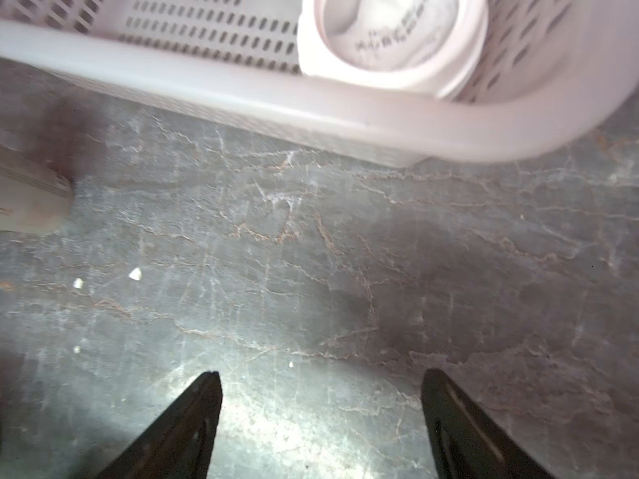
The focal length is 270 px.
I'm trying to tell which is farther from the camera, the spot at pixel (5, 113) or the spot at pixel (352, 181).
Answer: the spot at pixel (5, 113)
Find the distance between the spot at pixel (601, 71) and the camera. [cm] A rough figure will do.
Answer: 6 centimeters
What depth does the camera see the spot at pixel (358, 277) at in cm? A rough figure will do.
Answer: 17 centimeters
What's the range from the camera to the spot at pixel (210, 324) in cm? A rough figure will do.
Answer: 18 centimeters
